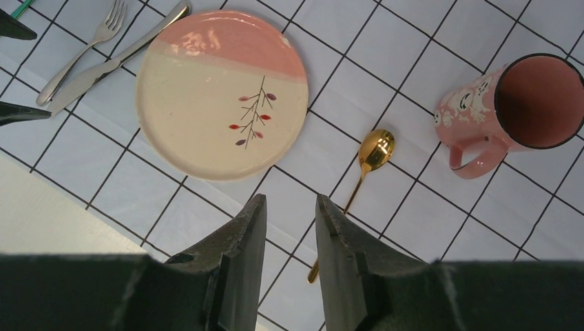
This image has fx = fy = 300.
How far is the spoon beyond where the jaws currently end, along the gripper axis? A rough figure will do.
16 cm
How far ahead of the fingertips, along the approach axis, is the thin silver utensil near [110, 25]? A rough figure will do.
29 cm
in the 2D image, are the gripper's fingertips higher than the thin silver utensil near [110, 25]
no
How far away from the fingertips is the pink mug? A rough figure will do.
31 cm
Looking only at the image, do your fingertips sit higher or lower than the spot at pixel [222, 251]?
higher
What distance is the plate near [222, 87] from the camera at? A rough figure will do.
37 cm
